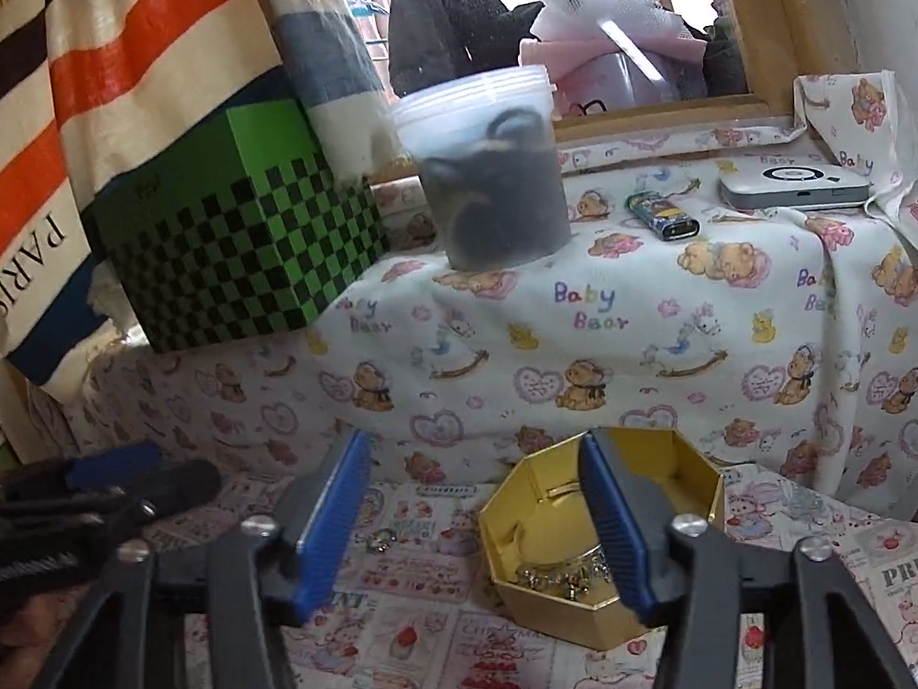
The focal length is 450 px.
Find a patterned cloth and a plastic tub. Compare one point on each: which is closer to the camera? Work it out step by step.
Patterned cloth: pixel (389, 664), depth: about 17.6 cm
Plastic tub: pixel (479, 139), depth: about 21.1 cm
Comparison: 17.6 < 21.1
Closer: patterned cloth
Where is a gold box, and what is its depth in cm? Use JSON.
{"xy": [541, 480], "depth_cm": 25.9}
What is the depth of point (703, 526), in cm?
7.3
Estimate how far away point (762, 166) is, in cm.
24.9
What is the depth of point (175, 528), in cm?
29.2
